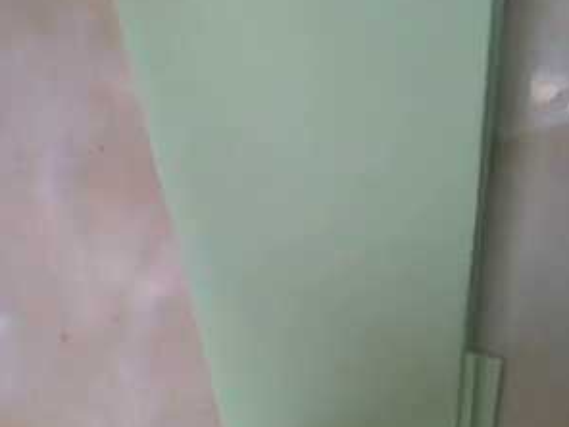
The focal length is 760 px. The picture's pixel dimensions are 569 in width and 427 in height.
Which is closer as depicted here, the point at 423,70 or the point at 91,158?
the point at 423,70

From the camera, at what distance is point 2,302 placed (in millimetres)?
124

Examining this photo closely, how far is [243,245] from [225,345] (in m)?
0.013

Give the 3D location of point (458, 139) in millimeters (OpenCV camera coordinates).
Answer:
(17, -7, 73)

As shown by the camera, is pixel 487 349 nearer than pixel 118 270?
Yes

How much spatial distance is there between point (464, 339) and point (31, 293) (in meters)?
0.073

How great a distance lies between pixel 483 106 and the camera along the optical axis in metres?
0.071

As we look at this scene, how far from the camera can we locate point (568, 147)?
0.069m

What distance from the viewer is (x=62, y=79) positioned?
111 millimetres

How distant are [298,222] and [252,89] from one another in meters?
0.016

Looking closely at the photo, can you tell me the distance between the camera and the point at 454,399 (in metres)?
0.077

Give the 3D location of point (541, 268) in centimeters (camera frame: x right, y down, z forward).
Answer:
(2.4, 0.5, 7.1)

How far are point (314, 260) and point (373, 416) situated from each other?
18mm

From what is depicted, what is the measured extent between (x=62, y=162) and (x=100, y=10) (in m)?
0.023

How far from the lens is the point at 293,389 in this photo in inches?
3.49

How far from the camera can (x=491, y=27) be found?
70mm

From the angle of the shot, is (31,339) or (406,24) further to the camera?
(31,339)

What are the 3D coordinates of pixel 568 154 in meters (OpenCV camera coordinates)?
(0.026, -0.005, 0.069)

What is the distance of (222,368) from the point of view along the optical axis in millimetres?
96

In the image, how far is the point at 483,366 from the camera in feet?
0.245

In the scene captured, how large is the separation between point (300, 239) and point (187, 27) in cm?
2.9
